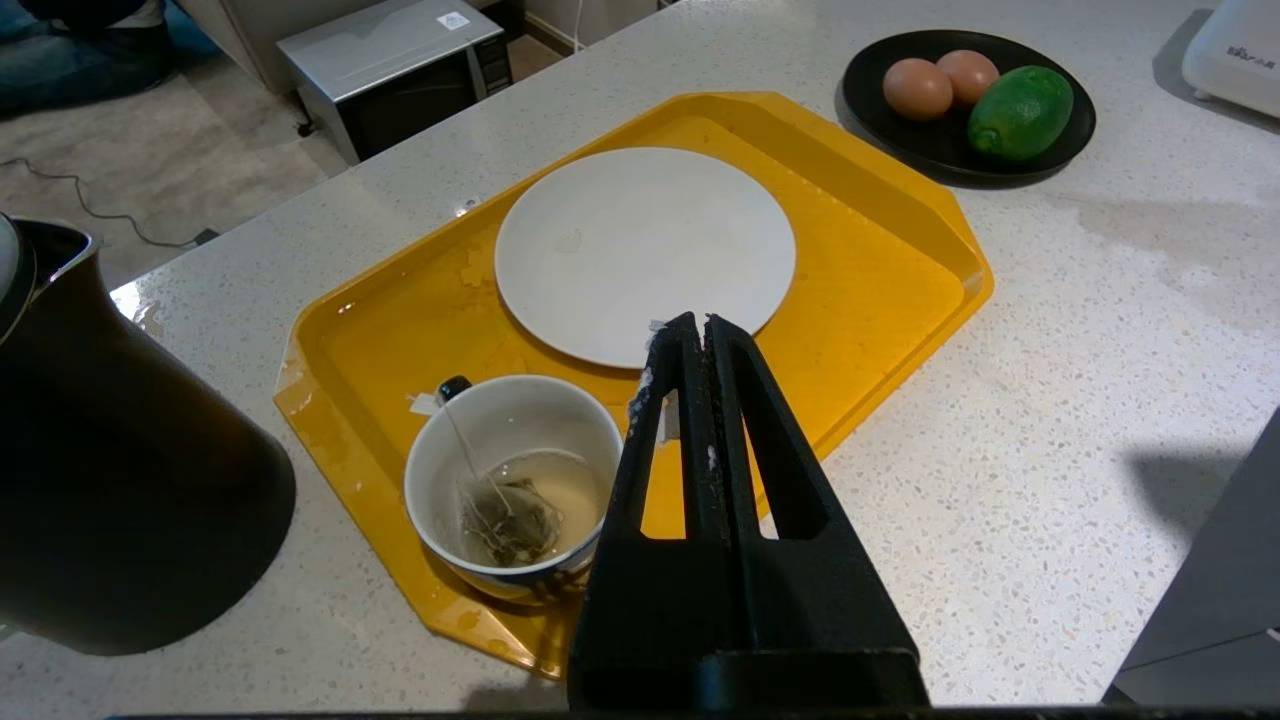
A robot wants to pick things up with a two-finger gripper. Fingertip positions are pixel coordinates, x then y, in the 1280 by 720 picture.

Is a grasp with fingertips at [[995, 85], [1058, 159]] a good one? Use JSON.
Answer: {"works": true}

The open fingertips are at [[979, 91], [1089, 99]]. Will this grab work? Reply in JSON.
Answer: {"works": false, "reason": "slips"}

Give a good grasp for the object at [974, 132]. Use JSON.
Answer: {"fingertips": [[967, 99], [1070, 144]]}

